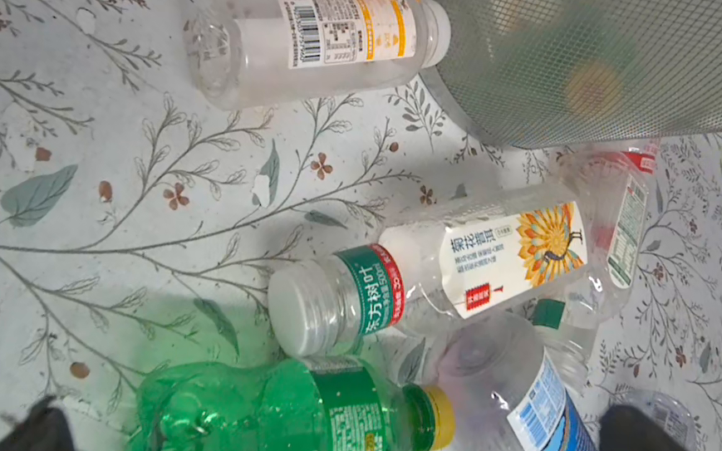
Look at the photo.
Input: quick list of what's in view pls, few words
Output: plastic bottles, mesh container, floral surface
Input: How far does pixel [390, 136] sit from the sunflower-label bottle near [463, 264] (centimetres)?
Output: 9.6 cm
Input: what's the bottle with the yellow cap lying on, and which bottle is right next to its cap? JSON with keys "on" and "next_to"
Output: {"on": "floral-patterned surface", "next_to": "blue-labelled bottle"}
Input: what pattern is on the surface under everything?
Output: It has a print of leafy stems and small reddish-brown flowers on a pale background.
Input: What is the direct line distance between the blue-label bottle near [550, 428] and the green bottle near [274, 447] (centimetres)?
Output: 16.2 cm
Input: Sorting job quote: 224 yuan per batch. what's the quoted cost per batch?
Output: The quoted cost is 224 yuan per batch.
Input: Please verify whether the lens is less than 10 cm from the sunflower-label bottle near [463, 264].
Output: nope
